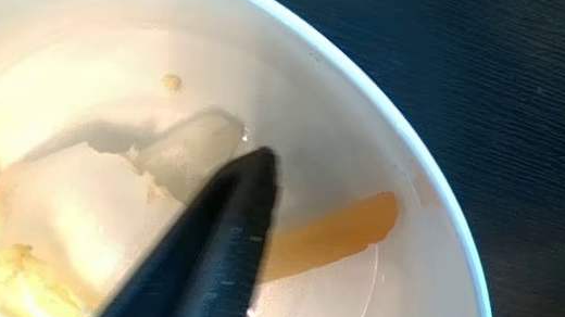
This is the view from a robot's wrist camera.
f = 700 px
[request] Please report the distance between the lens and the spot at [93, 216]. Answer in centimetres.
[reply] 12.6 centimetres.
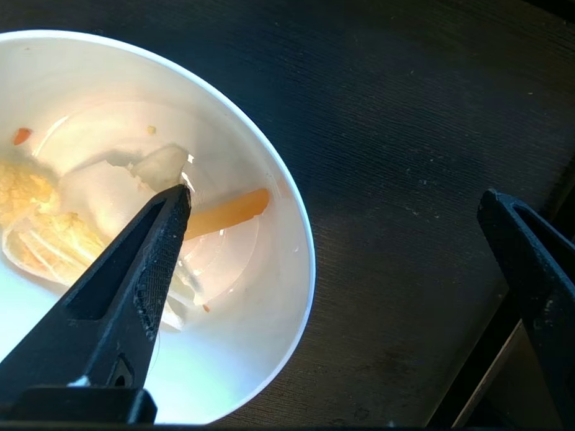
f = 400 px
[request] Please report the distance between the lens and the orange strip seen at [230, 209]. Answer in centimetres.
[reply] 14.0 centimetres.
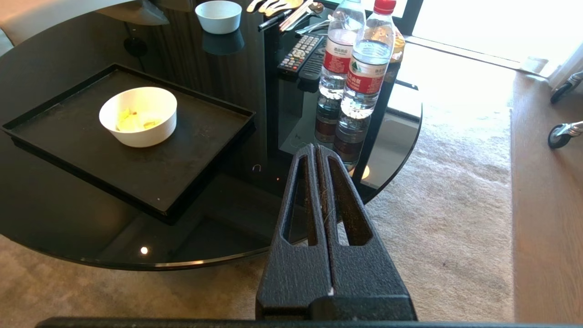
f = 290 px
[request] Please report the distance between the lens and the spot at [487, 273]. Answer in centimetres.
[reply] 86.0 centimetres.
